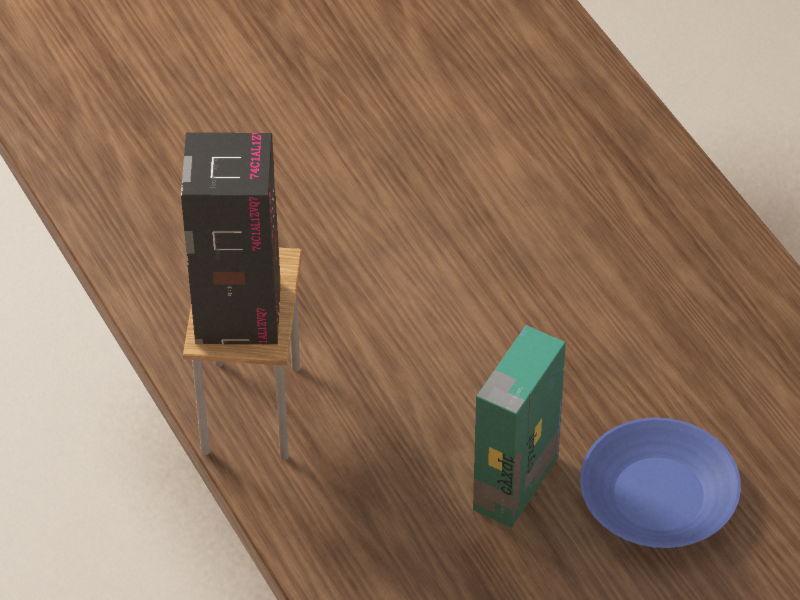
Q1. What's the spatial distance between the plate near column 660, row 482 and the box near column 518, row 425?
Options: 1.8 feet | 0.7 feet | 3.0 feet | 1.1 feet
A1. 0.7 feet

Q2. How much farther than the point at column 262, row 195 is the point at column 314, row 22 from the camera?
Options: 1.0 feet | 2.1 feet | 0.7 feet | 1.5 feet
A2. 2.1 feet

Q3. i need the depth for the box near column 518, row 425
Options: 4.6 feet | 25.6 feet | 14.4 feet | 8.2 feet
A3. 8.2 feet

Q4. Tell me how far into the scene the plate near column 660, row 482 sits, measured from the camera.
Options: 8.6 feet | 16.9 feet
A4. 8.6 feet

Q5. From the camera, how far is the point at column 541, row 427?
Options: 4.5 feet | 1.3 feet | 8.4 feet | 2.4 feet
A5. 8.4 feet

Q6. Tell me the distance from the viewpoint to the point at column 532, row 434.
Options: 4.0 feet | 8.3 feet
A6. 8.3 feet

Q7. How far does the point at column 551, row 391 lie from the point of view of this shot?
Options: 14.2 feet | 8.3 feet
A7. 8.3 feet

